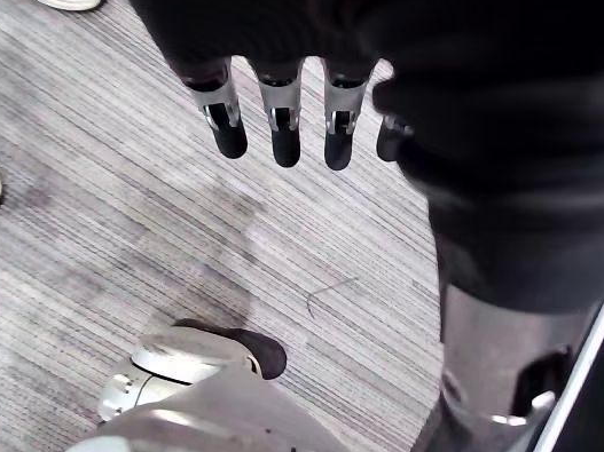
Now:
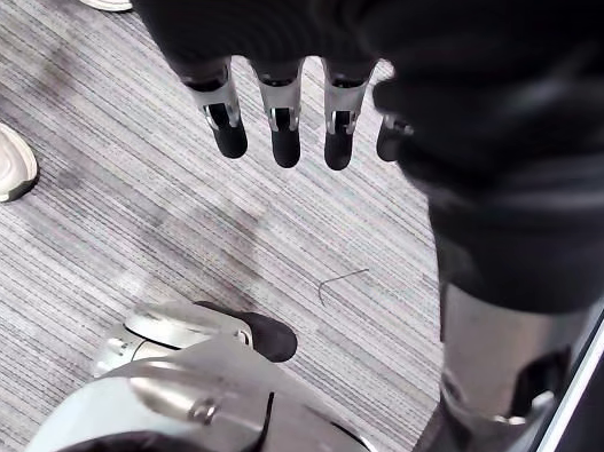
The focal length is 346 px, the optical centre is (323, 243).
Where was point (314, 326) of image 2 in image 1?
[304, 339]
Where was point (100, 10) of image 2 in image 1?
[59, 10]
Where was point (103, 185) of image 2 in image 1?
[74, 202]
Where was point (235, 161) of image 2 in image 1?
[214, 170]
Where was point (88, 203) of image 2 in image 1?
[59, 221]
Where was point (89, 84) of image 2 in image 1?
[52, 91]
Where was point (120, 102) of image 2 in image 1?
[87, 110]
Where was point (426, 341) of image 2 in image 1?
[418, 348]
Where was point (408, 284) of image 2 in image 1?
[398, 291]
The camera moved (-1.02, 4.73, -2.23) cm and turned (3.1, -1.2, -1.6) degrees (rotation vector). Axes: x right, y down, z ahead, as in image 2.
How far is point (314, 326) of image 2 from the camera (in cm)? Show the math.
In image 1: (304, 339)
Lens distortion: small
With the camera's turn undone = (304, 339) rotated by (-3.1, 1.2, 1.6) degrees = (308, 359)
Disparity in y = 359 - 326 = 33 px
Pixels from centre = 359 - 243 = 116 px
Depth = (focal length * move down - pixels from centre * move ahead) / disparity = (346 * 4.73 - 116 * (-2.23)) / 33 = (1636.58 - (-258.68)) / 33 = 1895.26 / 33 = 57.4 cm
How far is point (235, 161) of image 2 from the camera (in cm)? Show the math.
In image 1: (214, 170)
Lens distortion: small
With the camera's turn undone = (214, 170) rotated by (-3.1, 1.2, 1.6) degrees = (225, 187)
Disparity in y = 187 - 161 = 26 px
Pixels from centre = 187 - 243 = -56 px
Depth = (focal length * move down - pixels from centre * move ahead) / disparity = (346 * 4.73 - (-56) * (-2.23)) / 26 = (1636.58 - 124.88) / 26 = 1511.7 / 26 = 58.1 cm
